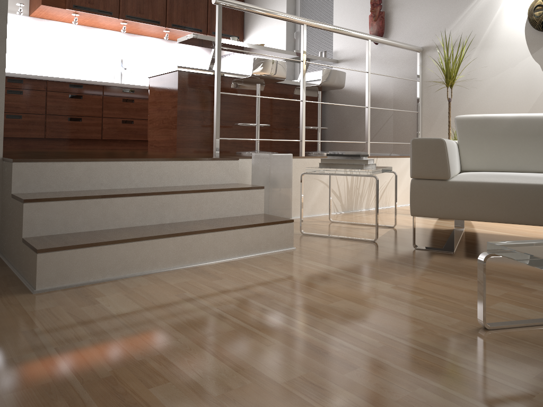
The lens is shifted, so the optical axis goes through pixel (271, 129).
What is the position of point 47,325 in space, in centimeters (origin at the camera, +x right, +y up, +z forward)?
(-65, -57, 134)

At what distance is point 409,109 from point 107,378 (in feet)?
13.1

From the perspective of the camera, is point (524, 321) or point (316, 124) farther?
point (316, 124)

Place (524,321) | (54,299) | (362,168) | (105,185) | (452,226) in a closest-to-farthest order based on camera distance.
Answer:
(524,321)
(54,299)
(105,185)
(362,168)
(452,226)

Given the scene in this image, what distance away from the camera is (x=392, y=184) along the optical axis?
4112mm

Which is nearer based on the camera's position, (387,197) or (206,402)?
(206,402)

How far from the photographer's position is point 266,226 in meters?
2.27

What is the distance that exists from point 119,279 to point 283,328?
78 cm

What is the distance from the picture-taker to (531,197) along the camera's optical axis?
2072 millimetres

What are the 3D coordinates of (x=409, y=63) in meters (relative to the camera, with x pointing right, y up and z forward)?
(1.35, 0.64, 4.57)

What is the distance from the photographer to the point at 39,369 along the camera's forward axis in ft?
3.54

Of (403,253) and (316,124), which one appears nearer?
(403,253)

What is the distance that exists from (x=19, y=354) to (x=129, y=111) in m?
4.73

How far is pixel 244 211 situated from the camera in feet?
8.19

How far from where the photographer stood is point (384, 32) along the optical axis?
482 cm

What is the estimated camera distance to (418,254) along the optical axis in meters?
2.29

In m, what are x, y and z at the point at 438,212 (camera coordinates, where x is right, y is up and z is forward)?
(0.81, -0.40, 2.24)

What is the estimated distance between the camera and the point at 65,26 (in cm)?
583

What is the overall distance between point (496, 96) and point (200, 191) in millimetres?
2791

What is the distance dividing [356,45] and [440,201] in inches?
124

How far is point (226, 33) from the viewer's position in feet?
21.6

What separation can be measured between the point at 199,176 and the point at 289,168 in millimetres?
621

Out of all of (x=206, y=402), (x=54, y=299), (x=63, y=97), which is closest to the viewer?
(x=206, y=402)
